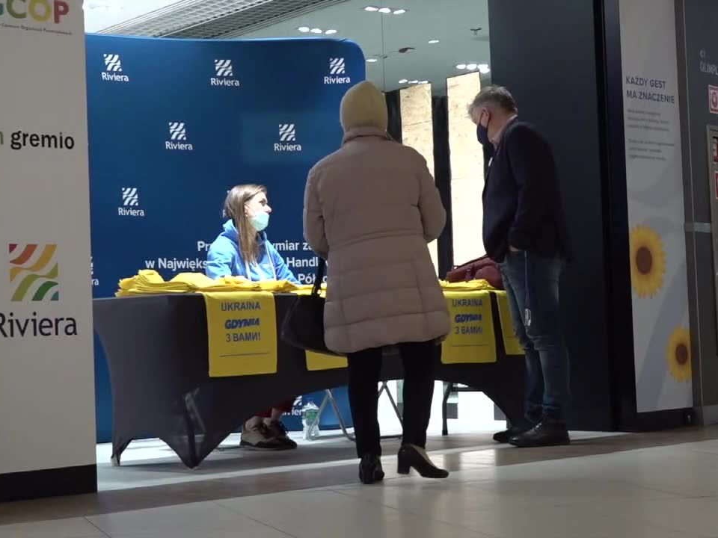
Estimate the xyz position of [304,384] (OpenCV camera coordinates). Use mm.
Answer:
(-268, 564, 5680)

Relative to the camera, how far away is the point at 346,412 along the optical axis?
26.1 ft

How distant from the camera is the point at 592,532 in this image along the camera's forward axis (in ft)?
10.2

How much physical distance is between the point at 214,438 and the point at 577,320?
236 centimetres

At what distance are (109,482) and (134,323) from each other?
0.84 metres

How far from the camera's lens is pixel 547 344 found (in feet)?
18.8

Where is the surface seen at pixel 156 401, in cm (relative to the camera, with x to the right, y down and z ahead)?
(-94, 62, 541)

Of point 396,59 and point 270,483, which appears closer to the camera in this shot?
point 270,483

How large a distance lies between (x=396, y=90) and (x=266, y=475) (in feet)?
25.0

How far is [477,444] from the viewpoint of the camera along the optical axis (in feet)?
20.1

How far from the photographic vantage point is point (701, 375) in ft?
22.6

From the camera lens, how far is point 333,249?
441 cm

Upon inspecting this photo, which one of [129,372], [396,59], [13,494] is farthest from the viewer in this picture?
[396,59]

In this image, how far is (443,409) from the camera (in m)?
6.85

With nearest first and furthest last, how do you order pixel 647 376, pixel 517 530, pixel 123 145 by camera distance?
pixel 517 530, pixel 647 376, pixel 123 145

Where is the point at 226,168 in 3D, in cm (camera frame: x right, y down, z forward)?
(-96, -73, 848)

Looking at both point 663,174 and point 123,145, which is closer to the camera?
point 663,174

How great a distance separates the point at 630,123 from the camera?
657cm

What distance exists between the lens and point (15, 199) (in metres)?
4.34

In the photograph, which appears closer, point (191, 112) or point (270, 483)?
point (270, 483)

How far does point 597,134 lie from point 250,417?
103 inches

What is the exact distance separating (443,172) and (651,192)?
18.8 ft

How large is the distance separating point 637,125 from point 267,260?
92.7 inches
